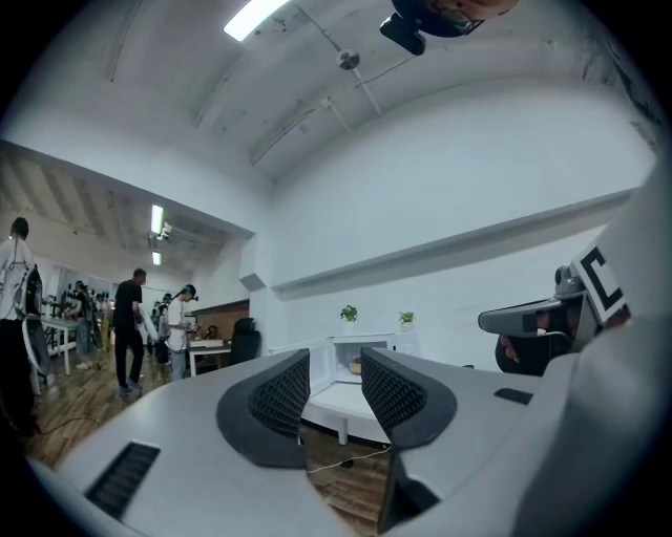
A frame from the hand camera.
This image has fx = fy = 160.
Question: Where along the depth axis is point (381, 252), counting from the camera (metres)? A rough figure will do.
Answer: 1.03m

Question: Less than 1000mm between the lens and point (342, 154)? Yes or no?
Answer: no

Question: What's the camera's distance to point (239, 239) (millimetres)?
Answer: 2656mm

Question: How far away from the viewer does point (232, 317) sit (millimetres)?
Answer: 2579mm

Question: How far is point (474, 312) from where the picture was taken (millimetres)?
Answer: 767mm

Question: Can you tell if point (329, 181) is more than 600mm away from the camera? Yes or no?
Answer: yes

